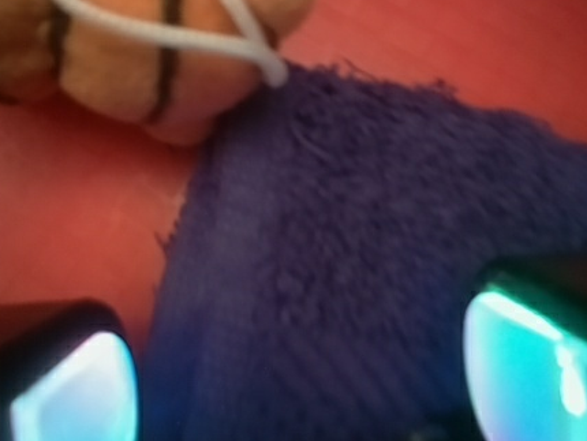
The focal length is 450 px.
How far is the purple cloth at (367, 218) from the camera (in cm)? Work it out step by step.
True span ~ 5.4 cm
Edge pixels: (288, 84), (462, 379)
Span in pixels = sqrt((462 - 288)**2 + (379 - 84)**2) = 342 px
Depth = focal length * true span / span in pixels = 450 * 5.4 / 342 = 7.1 cm
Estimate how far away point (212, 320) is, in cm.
6.5
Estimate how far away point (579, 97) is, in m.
0.098
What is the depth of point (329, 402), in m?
0.064
